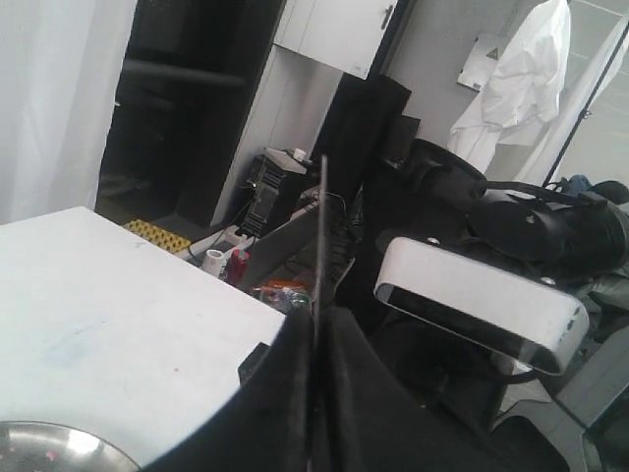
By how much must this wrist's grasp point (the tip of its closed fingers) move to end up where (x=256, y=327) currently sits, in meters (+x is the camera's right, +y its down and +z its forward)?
(-0.093, 0.150, 0.650)

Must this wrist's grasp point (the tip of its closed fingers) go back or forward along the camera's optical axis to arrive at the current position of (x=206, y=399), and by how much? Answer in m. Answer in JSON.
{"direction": "forward", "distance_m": 0.475}

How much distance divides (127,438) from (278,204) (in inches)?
91.69

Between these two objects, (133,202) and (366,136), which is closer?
(133,202)

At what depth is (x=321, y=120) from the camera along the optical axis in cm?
366.9

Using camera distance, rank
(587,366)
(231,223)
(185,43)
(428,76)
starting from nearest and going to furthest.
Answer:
1. (587,366)
2. (185,43)
3. (231,223)
4. (428,76)

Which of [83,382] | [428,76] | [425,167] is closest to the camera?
[83,382]

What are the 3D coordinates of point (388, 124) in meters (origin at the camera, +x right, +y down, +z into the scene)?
(0.601, -0.711, 3.856)

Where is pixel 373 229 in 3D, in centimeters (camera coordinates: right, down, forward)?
(21.0, 5.5, 167.0)

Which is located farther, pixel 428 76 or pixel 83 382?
pixel 428 76

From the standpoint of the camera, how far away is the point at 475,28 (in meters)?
3.518

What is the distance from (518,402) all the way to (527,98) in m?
1.808

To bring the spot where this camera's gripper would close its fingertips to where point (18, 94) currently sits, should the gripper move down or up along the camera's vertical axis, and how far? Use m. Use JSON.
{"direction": "up", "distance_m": 0.211}

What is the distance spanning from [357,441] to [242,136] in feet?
8.391

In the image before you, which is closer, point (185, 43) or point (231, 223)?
point (185, 43)

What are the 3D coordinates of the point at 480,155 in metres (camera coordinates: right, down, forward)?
(0.716, -0.248, 2.086)

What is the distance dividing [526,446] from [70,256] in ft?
2.314

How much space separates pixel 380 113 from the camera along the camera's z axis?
146.88 inches

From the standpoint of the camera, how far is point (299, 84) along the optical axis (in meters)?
2.969

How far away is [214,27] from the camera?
2229 mm

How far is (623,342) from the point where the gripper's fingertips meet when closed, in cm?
39.7

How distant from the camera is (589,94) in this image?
225.4 cm

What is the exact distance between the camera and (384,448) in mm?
63

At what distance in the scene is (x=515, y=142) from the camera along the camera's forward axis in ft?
6.968

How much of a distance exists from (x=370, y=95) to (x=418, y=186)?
2392mm

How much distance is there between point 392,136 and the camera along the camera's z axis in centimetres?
390.0

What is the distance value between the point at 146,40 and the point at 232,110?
2.167 feet
